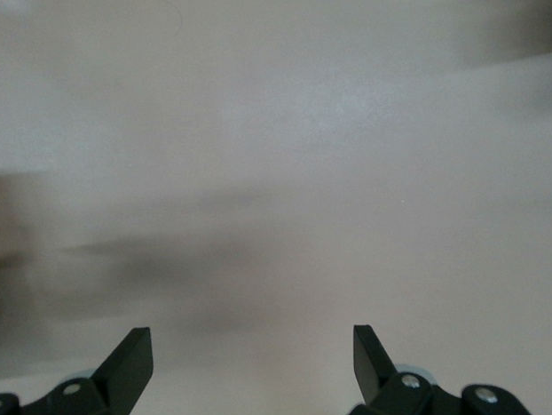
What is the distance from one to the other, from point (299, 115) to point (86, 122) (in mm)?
352

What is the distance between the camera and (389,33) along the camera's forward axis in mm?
527

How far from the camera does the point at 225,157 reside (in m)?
0.57

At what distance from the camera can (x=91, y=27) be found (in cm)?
53.7

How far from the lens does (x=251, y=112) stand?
0.55m

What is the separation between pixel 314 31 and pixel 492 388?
1.768 feet

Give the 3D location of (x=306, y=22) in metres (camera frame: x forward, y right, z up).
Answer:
(0.528, 0.047, 0.285)

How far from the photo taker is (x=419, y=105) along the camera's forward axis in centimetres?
54.4

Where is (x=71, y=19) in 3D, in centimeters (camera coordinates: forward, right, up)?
(53.6, -32.3, 29.6)

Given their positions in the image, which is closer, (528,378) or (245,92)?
(245,92)

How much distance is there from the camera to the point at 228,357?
63.3 cm

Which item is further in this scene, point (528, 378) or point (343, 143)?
point (528, 378)

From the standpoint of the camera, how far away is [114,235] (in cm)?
59.7

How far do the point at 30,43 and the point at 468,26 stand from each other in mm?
687

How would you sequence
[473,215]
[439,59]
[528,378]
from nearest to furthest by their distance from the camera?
1. [439,59]
2. [473,215]
3. [528,378]

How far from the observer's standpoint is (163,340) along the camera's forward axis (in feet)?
2.07

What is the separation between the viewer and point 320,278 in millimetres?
601

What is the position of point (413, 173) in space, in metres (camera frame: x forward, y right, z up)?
(0.564, 0.226, 0.056)

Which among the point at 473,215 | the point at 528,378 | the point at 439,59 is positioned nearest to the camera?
the point at 439,59

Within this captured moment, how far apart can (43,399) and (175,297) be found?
1.731 ft

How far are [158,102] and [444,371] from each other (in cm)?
69.1

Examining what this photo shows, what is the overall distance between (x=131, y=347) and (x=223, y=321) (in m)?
0.52
